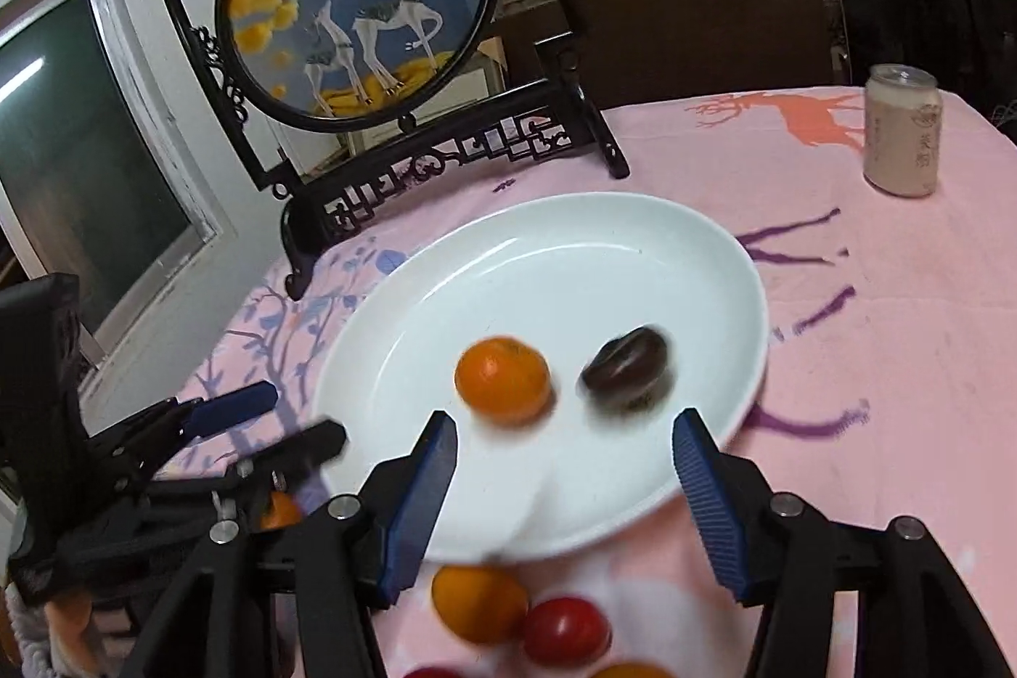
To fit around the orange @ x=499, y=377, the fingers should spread 47 mm.
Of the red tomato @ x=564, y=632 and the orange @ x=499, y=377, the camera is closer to the red tomato.
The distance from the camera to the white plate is 298 mm.
